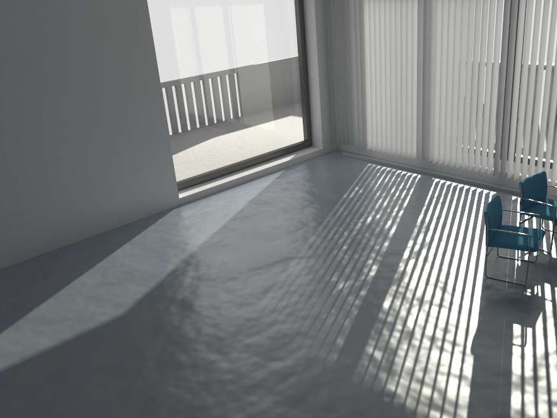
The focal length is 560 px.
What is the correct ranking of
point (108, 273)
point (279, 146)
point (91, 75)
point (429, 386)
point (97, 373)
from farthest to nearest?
1. point (279, 146)
2. point (91, 75)
3. point (108, 273)
4. point (97, 373)
5. point (429, 386)

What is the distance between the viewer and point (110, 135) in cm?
729

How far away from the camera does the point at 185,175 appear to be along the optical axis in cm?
859

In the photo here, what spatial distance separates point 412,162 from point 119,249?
477cm

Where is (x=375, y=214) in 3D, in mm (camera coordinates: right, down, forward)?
(1270, 70, 7336)

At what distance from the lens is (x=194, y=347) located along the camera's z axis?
16.3ft

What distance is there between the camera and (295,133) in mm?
9906

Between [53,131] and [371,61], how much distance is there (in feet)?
16.0

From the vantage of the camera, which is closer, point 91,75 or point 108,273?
point 108,273

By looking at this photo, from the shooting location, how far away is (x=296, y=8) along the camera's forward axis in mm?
9224

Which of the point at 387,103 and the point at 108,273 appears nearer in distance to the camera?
the point at 108,273

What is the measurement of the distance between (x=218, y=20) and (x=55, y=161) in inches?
127

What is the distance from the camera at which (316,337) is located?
4946 millimetres

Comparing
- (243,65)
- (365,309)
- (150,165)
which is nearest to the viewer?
(365,309)

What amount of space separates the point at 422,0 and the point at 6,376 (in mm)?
6923

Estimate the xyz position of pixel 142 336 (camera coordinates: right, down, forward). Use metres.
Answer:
(-1.26, 1.17, 5.20)

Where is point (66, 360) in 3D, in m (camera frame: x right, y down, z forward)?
(-1.86, 1.33, 4.95)

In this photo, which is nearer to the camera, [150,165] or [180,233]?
[180,233]

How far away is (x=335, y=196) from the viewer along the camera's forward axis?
8.06 metres

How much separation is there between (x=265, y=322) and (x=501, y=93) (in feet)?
15.0

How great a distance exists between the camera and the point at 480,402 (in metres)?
4.04

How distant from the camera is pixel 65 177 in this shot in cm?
704

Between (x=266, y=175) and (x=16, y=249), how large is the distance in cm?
391
